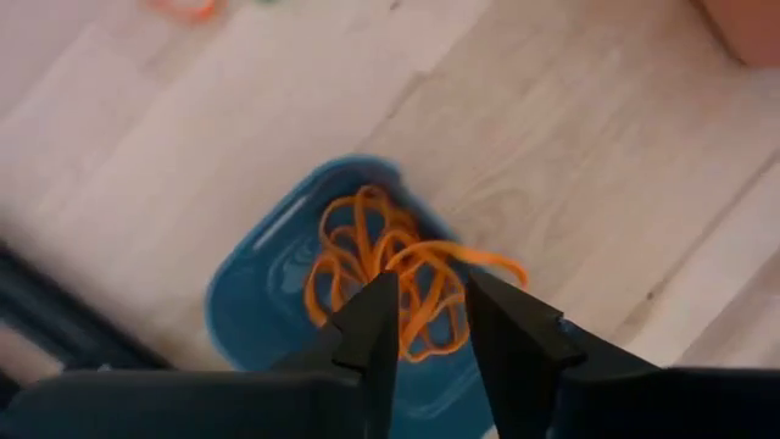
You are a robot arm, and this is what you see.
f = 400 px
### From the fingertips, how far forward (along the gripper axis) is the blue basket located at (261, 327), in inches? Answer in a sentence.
Measured along the approach axis, the fingertips are short of the blue basket located at (261, 327) by 2.6in.

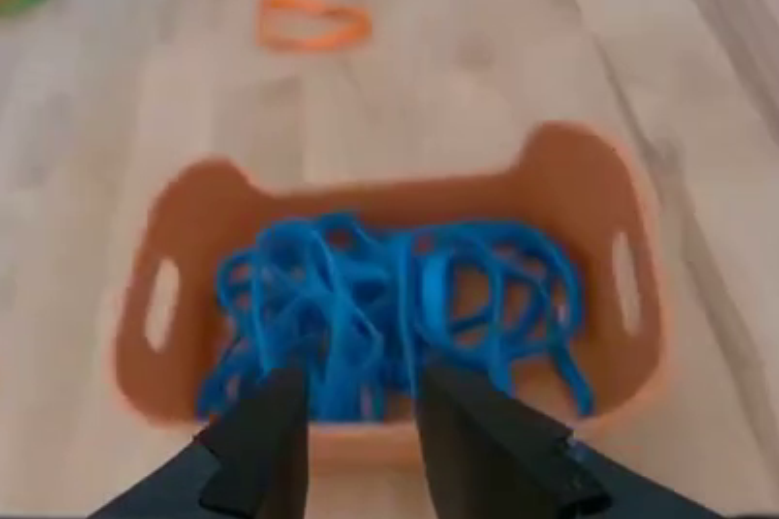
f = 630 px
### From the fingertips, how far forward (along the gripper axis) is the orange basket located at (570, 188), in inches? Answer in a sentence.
Measured along the approach axis, the fingertips are short of the orange basket located at (570, 188) by 4.2in.

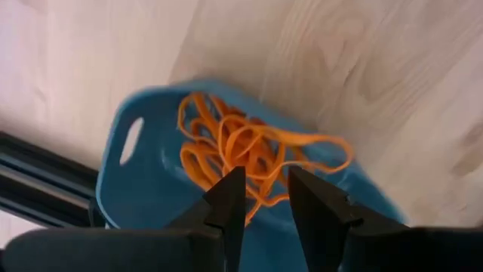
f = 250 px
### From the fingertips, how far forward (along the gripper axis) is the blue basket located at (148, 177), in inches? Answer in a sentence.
Measured along the approach axis, the fingertips are short of the blue basket located at (148, 177) by 1.9in.

